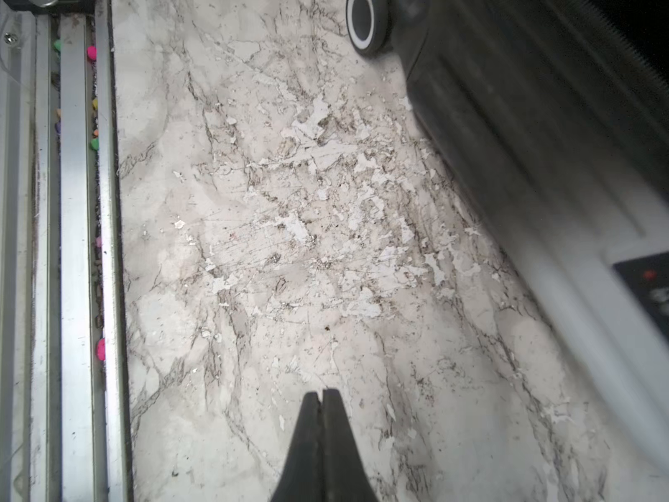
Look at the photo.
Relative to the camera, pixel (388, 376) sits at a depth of 231 mm.
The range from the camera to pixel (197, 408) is 201 mm.
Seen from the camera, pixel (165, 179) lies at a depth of 232 mm.
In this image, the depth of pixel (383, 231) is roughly 254 mm.
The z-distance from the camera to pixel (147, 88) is 246 mm.
